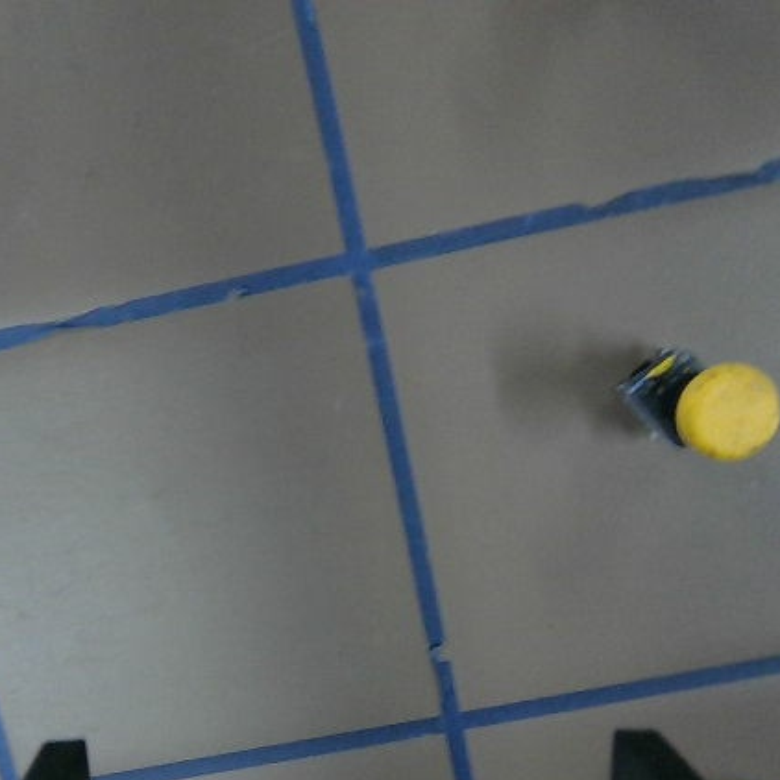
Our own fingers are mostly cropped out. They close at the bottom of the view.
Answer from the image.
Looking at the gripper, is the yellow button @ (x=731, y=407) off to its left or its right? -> right
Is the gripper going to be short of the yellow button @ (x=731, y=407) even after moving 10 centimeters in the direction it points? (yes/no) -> yes
